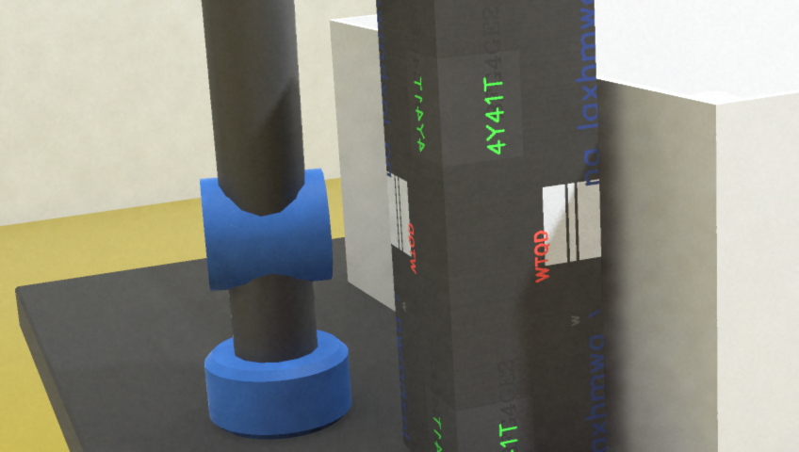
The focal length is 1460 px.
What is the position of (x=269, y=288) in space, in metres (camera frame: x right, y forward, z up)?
(-0.062, 0.694, -0.030)

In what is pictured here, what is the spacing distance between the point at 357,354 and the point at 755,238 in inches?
11.67

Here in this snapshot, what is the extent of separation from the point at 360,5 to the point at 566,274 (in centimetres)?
378.7

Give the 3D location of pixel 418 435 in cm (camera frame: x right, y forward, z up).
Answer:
(0.9, 66.3, -9.5)

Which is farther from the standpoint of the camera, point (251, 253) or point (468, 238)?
point (251, 253)

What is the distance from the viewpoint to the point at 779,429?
599 millimetres

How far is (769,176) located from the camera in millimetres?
570

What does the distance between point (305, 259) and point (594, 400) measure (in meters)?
0.152

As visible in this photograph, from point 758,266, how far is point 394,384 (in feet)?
0.803

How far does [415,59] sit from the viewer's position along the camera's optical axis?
599 mm

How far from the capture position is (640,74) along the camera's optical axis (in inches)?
39.58

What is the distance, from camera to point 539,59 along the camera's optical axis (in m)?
0.591

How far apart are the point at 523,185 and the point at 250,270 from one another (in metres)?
0.154

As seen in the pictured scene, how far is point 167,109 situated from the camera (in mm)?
4190

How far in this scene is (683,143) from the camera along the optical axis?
57.7cm

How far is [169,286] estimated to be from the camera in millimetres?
964

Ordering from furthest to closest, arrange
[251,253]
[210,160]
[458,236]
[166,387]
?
[210,160] → [166,387] → [251,253] → [458,236]

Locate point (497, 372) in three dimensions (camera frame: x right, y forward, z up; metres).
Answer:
(0.041, 0.615, -0.062)

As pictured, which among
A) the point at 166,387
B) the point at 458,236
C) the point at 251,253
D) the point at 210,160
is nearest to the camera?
the point at 458,236

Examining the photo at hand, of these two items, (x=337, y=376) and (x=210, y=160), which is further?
(x=210, y=160)

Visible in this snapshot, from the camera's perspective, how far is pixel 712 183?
56.3cm

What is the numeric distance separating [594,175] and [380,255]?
299 millimetres
